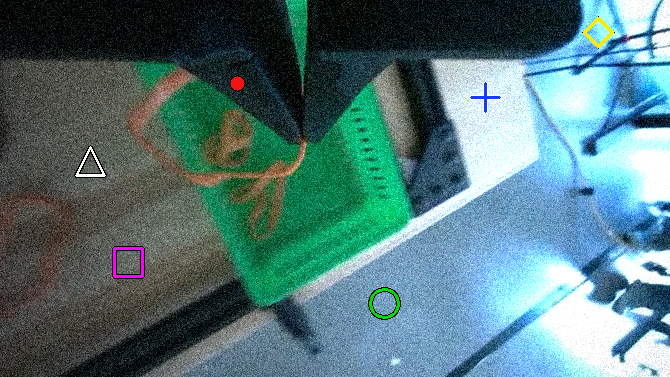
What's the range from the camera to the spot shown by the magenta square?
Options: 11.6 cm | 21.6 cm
21.6 cm
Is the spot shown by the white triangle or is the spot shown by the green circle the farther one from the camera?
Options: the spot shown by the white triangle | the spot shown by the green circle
the spot shown by the green circle
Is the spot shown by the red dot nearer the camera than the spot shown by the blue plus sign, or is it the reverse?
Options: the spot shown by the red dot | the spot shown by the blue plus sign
the spot shown by the red dot
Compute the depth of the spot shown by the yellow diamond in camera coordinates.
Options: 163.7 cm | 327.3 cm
163.7 cm
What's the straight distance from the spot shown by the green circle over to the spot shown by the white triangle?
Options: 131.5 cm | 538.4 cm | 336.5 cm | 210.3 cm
131.5 cm
